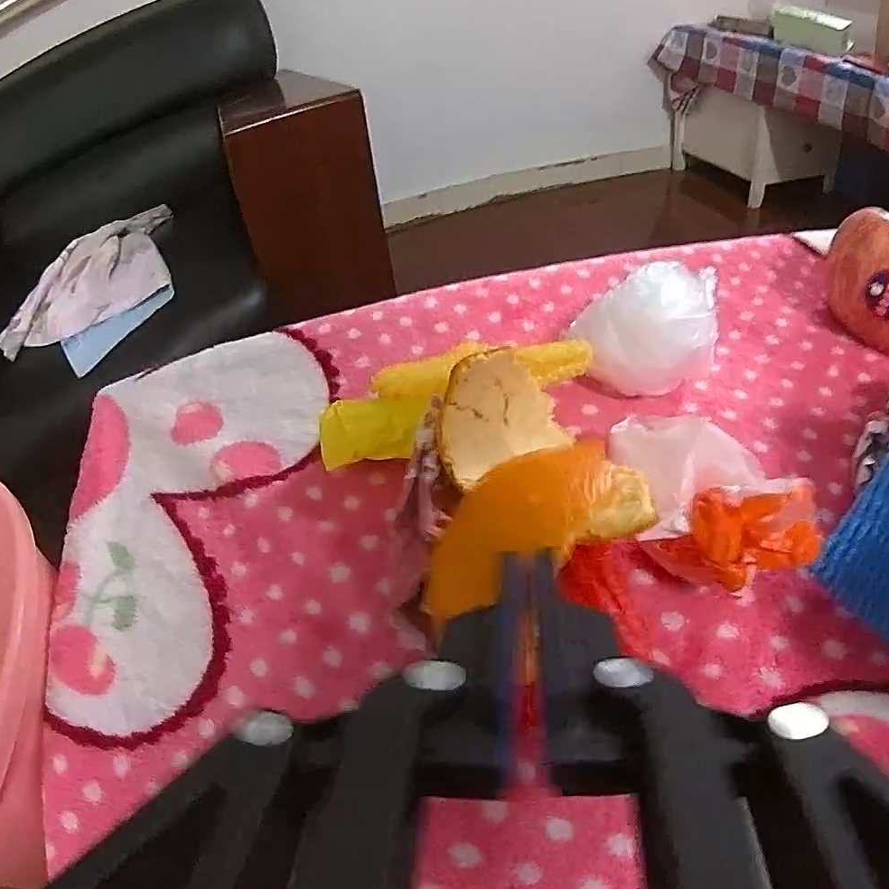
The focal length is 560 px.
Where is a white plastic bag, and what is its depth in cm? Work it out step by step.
Position in the image: (650, 327)
Edge pixels: (627, 275), (680, 384)
Span in the image = sqrt((680 - 627)**2 + (384 - 275)**2) = 121 px
Physical span ~ 5.2 cm
Depth = focal length * physical span / span in the image = 560 * 5.2 / 121 = 24.1 cm
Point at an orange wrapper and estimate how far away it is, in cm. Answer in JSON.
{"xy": [748, 530], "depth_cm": 15.4}
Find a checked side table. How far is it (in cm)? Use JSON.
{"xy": [876, 94], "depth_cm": 95.1}
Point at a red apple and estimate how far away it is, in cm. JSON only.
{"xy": [884, 278], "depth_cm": 23.7}
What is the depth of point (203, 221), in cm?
82.2
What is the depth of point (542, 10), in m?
1.226
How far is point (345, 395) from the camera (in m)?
0.256
